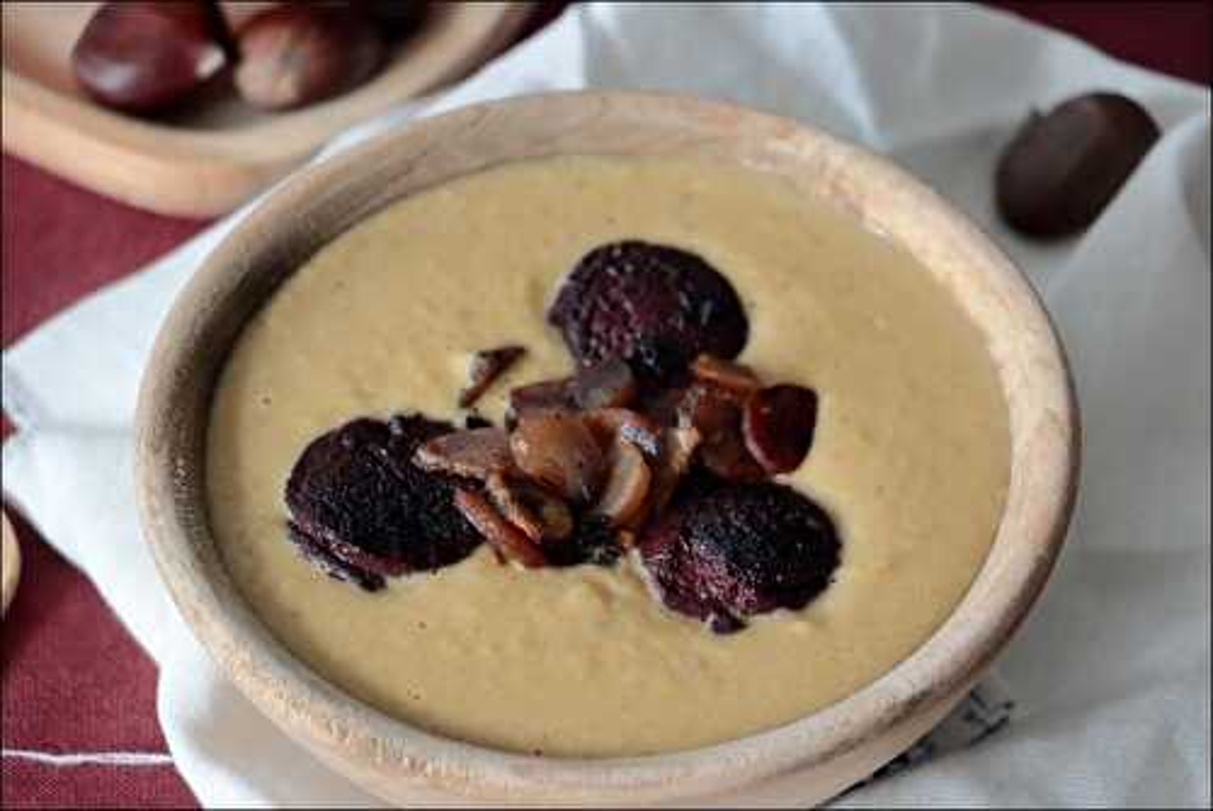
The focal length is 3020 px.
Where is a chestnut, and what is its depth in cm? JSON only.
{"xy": [1071, 163], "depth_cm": 55.2}
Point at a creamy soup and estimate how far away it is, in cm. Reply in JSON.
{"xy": [602, 617], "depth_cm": 44.6}
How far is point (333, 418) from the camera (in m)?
0.47
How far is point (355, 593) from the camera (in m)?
0.45
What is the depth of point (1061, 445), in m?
0.46
